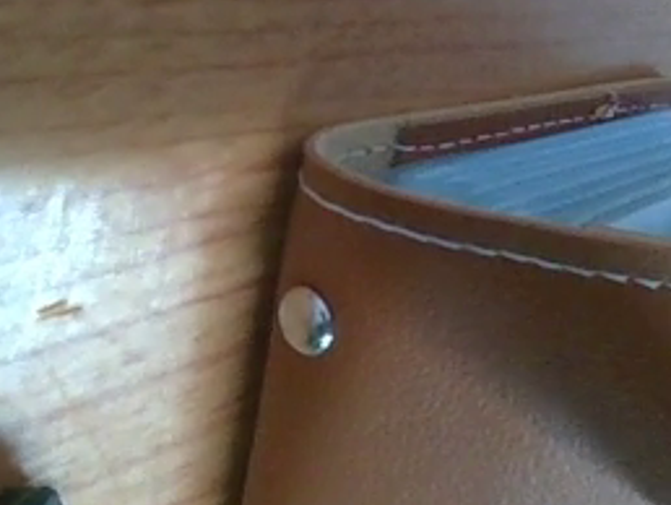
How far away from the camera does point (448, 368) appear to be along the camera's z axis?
98 millimetres

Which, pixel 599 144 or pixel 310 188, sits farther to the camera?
pixel 599 144

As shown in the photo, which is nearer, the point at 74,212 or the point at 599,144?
the point at 74,212

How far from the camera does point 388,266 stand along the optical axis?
0.312 feet

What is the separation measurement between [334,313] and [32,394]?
0.093 ft

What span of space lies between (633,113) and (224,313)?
6.4cm

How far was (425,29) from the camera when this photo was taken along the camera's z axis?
104 mm

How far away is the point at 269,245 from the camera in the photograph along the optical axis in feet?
0.339

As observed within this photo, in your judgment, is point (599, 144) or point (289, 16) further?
point (599, 144)

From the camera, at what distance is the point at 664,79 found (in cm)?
13.9

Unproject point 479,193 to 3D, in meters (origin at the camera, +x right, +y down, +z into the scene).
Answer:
(0.015, -0.006, 0.108)

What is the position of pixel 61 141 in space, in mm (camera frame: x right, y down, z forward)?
(-22, -9, 81)

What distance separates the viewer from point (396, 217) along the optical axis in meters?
0.093

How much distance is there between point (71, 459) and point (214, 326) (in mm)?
18

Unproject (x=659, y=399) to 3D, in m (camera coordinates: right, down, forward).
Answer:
(0.030, 0.014, 0.094)

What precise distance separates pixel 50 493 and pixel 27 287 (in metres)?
0.022

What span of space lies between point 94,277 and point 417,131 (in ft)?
0.121

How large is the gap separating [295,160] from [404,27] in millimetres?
17

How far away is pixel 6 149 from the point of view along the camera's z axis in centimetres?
7.8

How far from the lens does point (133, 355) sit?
0.098m

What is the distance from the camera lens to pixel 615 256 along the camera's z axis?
0.296 feet
